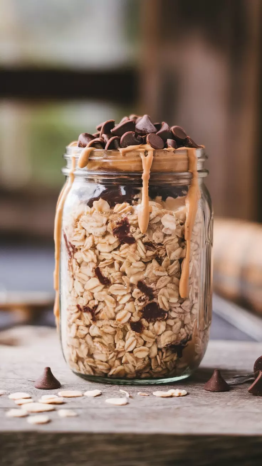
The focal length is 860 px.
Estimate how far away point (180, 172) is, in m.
0.455
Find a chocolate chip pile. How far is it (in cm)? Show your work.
Position in the image: (137, 135)
Edge pixels: (79, 135), (201, 146)
Size in pixels = √((201 − 79)² + (146 − 135)²) = 122 px
Actual size ≈ 6.5 cm
Distance = focal length × actual size ÷ size in pixels = 860 × 6.5 ÷ 122 = 45.8 cm
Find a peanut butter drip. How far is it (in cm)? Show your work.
Position in the image: (58, 234)
Edge pixels: (56, 325), (72, 143)
Size in pixels = √((72 − 56)² + (325 − 143)²) = 183 px
Actual size ≈ 10.1 cm
Distance = focal length × actual size ÷ size in pixels = 860 × 10.1 ÷ 183 = 47.5 cm
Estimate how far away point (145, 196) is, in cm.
44.1
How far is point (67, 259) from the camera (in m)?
0.467
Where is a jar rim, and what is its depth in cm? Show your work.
Position in the image: (134, 161)
Edge pixels: (67, 161), (207, 158)
Size in pixels = √((207 − 67)² + (161 − 158)²) = 140 px
Actual size ≈ 7.3 cm
Distance = focal length × actual size ÷ size in pixels = 860 × 7.3 ÷ 140 = 44.8 cm
